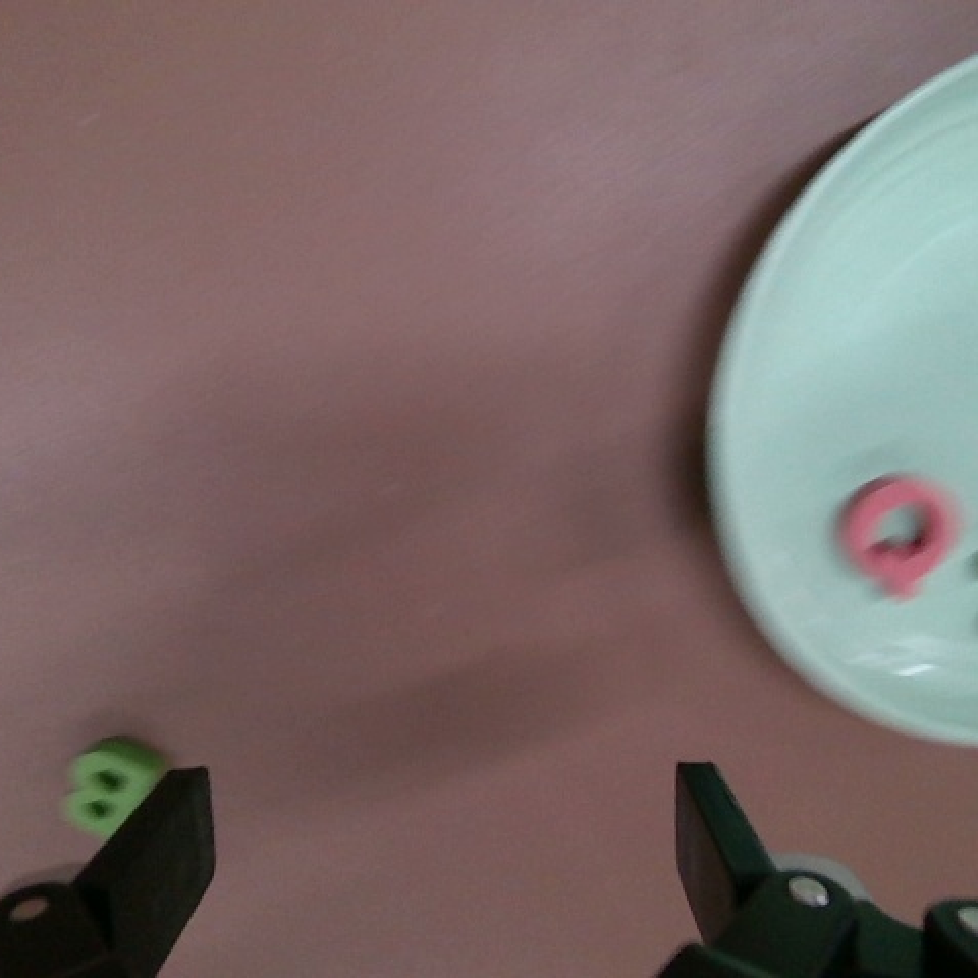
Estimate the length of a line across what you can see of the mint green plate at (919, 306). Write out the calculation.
Physical size ≈ 18.0 cm
Opposite edges: (924, 84), (924, 736)
Apparent size = 736 - 84 = 652 px
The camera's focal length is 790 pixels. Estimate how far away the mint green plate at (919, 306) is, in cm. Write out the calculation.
Distance = focal length · physical size / apparent size = 790 · 18.0 / 652 = 21.8 cm
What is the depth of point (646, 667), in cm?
25.7
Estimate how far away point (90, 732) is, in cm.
26.3
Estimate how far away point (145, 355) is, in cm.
23.2
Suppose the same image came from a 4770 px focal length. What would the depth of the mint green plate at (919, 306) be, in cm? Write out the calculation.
Distance = focal length · physical size / apparent size = 4770 · 18.0 / 652 = 131.7 cm
